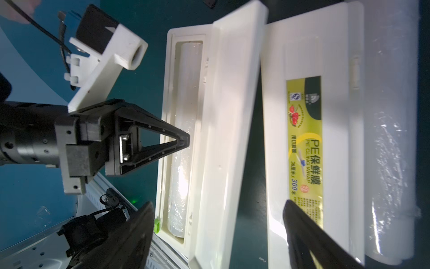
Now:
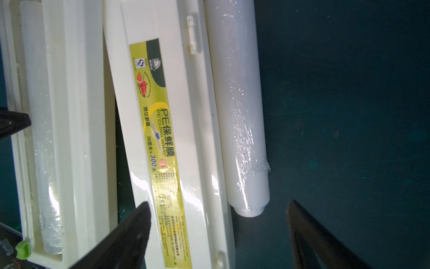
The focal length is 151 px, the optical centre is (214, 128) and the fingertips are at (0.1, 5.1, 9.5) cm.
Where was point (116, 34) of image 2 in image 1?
[274, 71]
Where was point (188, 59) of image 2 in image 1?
[351, 95]
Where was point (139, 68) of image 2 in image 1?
[293, 100]
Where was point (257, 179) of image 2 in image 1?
[402, 226]
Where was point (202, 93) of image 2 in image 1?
[359, 128]
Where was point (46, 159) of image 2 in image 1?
[183, 161]
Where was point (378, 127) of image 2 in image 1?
out of view
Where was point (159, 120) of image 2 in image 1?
[307, 149]
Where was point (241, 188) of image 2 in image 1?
[375, 232]
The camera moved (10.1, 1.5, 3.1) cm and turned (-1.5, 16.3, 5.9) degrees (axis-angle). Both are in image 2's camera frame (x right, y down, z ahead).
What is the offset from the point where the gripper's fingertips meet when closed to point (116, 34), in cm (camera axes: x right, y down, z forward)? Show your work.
Same point in image 1: (274, 71)
Lens distortion: small
With the camera's turn undone = (274, 71) rotated by (1.5, -16.3, -5.9) degrees = (223, 67)
Parallax in x = 223 - 116 = 107 px
Pixels from centre = 223 - 214 = 9 px
Depth = (focal length * move right - pixels from centre * move ahead) / parallax = (151 * 10.1 - 9 * 3.1) / 107 = (1525.1 - 27.9) / 107 = 1497.2 / 107 = 14.0 cm
Right of the camera ~ -9.1 cm
Down from the camera ~ -8.1 cm
Offset = (right, down, depth) - fingertips = (-9.1, -8.1, 14.0) - (0.1, 5.1, 9.5) = (-9.2, -13.2, 4.5) cm
Is that point where the fingertips would close? no
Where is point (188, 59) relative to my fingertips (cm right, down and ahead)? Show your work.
Same point in image 1: (351, 95)
Lens distortion: small
With the camera's turn undone = (351, 95) rotated by (1.5, -16.3, -5.9) degrees = (285, 87)
Parallax in x = 285 - 188 = 97 px
Pixels from centre = 285 - 214 = 71 px
Depth = (focal length * move right - pixels from centre * move ahead) / parallax = (151 * 10.1 - 71 * 3.1) / 97 = (1525.1 - 220.1) / 97 = 1305 / 97 = 13.5 cm
Right of the camera ~ -2.3 cm
Down from the camera ~ -5.8 cm
Offset = (right, down, depth) - fingertips = (-2.3, -5.8, 13.5) - (0.1, 5.1, 9.5) = (-2.4, -10.9, 4.0) cm
Is that point where the fingertips would close? no
